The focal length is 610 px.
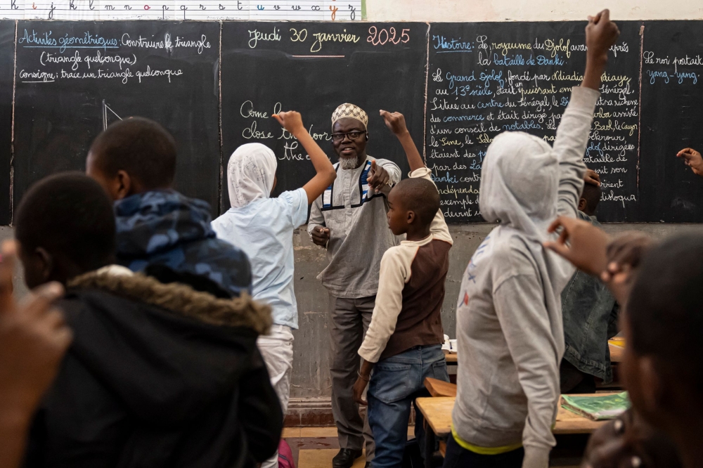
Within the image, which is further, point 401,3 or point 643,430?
point 401,3

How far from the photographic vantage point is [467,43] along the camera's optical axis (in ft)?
13.4

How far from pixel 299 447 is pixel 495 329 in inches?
96.5

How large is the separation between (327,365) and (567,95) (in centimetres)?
244

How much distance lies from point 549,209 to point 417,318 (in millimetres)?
1041

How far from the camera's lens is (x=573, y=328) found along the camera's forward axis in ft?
8.04

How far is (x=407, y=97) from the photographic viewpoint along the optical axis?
409 cm

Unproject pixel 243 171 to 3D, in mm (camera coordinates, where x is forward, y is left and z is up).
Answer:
(2553, 453, 261)

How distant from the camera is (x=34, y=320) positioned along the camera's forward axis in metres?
0.59

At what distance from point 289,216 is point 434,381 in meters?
0.88

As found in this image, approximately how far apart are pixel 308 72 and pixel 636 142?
226 centimetres

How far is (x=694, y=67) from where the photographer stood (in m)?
4.08

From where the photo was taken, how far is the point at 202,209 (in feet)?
3.89

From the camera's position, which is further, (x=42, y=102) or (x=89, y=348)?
(x=42, y=102)

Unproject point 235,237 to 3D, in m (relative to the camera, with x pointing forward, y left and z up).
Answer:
(2.47, 0.47, -0.02)

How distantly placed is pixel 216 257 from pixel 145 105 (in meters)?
3.22

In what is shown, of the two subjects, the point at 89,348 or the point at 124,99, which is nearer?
the point at 89,348

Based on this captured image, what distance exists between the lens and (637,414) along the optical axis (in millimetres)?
801

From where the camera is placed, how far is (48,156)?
13.0 ft

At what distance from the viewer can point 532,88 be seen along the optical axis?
409 centimetres

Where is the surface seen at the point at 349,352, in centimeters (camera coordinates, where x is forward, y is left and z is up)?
(345, 1, -67)

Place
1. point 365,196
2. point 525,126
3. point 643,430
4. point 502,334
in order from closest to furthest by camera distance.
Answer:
1. point 643,430
2. point 502,334
3. point 365,196
4. point 525,126

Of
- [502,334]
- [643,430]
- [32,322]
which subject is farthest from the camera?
[502,334]
